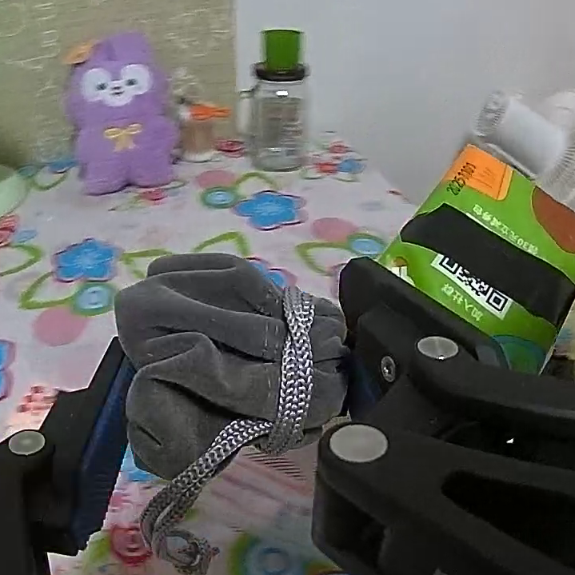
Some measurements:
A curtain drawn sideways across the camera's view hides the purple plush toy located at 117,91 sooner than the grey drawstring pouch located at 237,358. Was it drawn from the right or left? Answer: left
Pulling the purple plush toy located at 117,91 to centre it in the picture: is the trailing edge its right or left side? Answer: left
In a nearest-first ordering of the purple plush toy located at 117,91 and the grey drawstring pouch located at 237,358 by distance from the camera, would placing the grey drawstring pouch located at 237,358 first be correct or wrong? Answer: correct
